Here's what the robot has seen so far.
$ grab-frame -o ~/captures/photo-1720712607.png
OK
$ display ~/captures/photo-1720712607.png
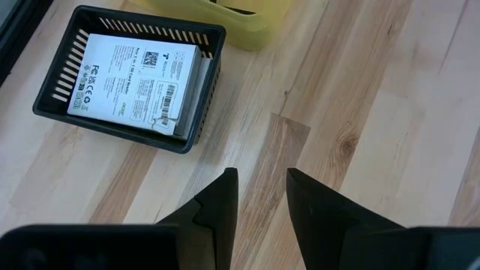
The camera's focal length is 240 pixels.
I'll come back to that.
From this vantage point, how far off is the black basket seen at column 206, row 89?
0.204 m

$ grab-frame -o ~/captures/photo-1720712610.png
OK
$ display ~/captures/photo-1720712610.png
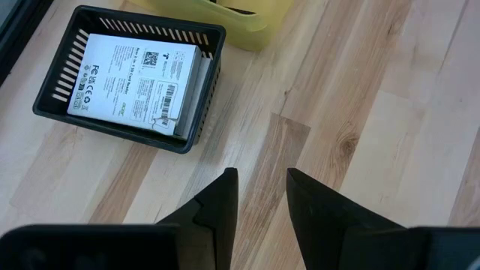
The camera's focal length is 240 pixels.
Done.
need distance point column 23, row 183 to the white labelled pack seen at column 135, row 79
0.177 m

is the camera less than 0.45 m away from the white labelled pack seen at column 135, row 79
yes

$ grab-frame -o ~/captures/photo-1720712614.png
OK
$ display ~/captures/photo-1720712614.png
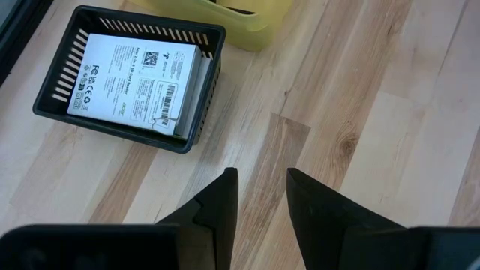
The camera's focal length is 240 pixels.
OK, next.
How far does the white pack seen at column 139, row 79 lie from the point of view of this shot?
0.224 m

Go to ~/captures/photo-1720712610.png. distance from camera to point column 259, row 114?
0.241 m

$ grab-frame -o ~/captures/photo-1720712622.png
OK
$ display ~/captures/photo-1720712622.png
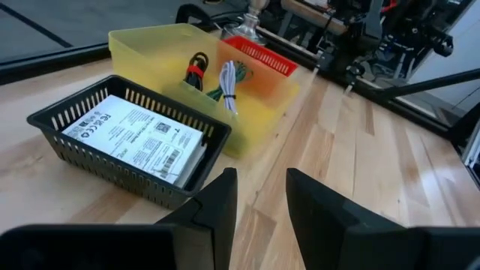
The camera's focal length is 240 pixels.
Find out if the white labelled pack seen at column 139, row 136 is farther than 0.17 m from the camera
yes

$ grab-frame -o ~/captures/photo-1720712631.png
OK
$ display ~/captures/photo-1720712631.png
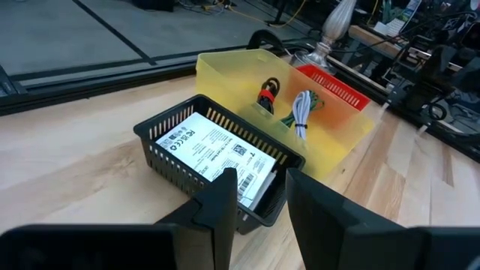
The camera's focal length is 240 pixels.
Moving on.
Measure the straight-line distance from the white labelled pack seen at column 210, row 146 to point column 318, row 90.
0.262 m

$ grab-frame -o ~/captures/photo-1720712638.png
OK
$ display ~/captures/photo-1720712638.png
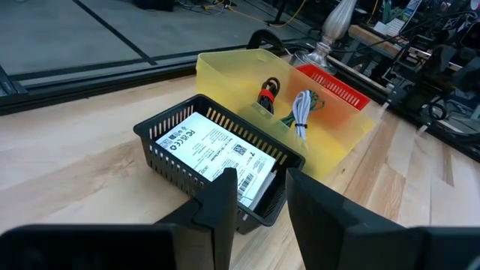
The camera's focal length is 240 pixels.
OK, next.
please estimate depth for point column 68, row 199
0.211 m

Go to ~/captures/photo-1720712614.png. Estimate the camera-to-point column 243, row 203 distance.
0.226 m

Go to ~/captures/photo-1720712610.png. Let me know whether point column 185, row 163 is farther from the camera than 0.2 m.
yes

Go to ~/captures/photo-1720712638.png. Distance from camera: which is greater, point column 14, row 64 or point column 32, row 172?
point column 14, row 64

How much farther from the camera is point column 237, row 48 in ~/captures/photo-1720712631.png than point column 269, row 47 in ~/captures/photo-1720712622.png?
2.352 m

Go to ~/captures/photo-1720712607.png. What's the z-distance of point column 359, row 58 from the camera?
0.239 m

